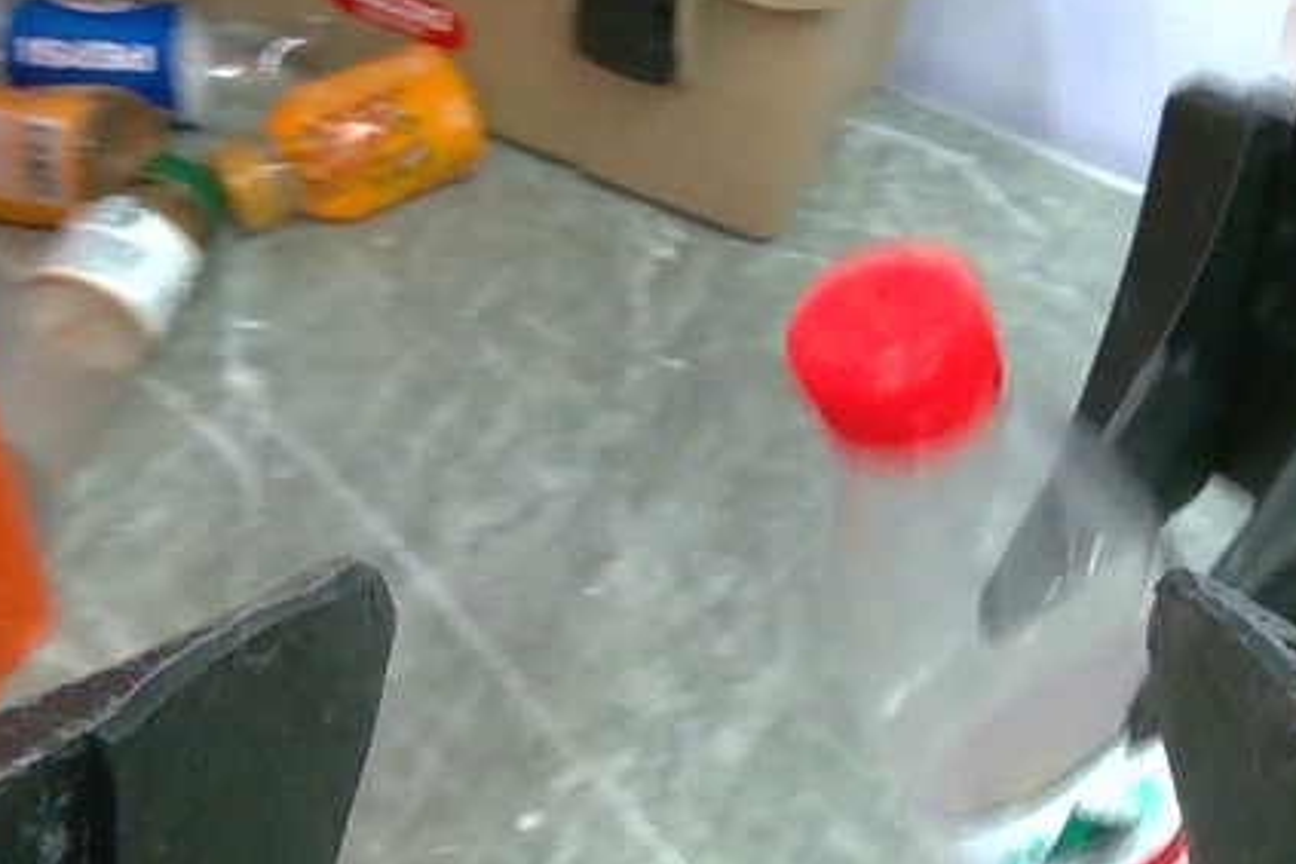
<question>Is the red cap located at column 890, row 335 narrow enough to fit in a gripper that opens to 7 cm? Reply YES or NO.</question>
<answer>YES</answer>
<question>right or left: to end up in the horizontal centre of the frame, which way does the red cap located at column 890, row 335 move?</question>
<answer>left</answer>
